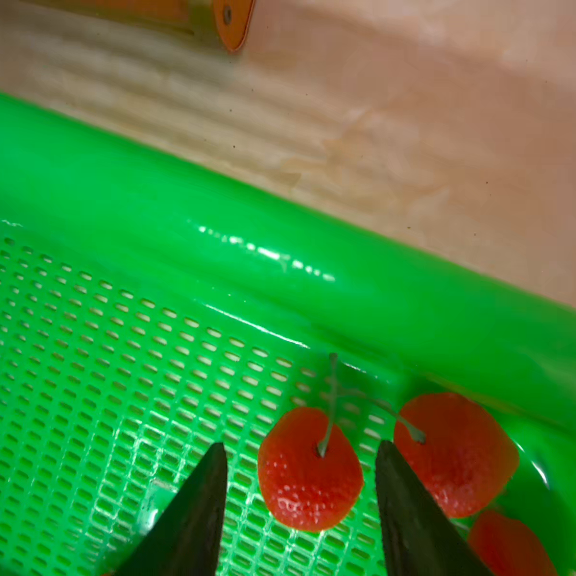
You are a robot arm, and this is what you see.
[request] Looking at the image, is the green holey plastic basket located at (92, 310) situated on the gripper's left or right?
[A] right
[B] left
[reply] B
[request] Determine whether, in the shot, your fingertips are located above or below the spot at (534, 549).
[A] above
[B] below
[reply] A
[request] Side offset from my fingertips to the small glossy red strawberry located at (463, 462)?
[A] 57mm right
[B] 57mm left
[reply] A
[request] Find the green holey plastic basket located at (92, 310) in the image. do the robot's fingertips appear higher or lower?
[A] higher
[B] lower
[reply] B
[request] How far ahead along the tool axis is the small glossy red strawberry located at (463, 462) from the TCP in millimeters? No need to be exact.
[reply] 11mm
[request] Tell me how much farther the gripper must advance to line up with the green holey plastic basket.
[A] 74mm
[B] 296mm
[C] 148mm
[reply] A
